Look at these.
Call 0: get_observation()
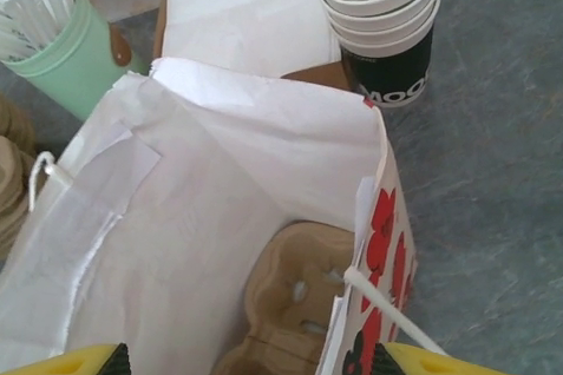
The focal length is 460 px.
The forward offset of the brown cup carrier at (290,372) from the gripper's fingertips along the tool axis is 17.7 cm.
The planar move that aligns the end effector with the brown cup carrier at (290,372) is 3.1 cm right and 19.5 cm down.
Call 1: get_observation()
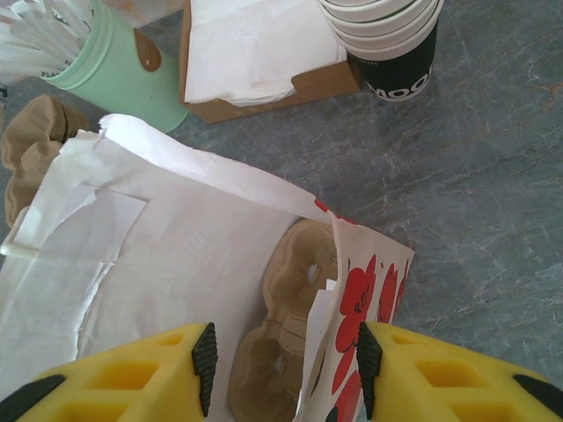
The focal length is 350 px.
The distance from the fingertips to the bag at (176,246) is 14.9 cm.
